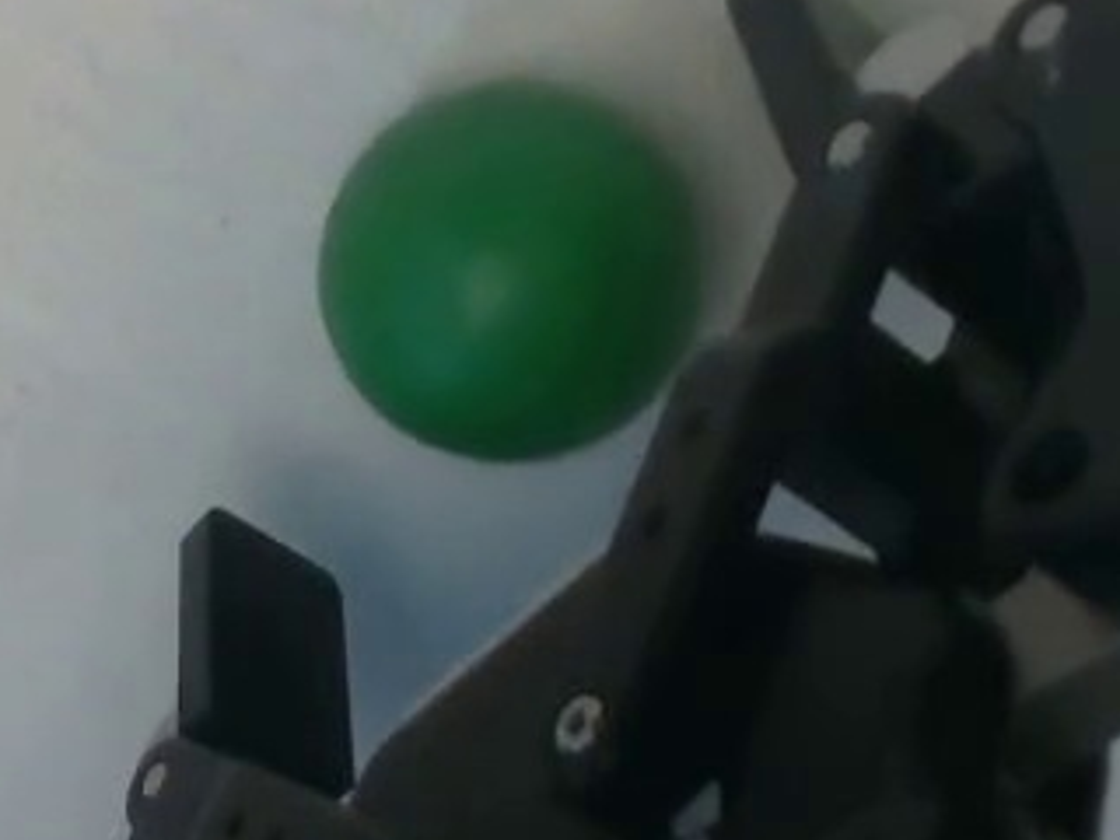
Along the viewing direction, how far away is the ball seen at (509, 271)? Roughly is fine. 9 inches
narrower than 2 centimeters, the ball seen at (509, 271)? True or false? False
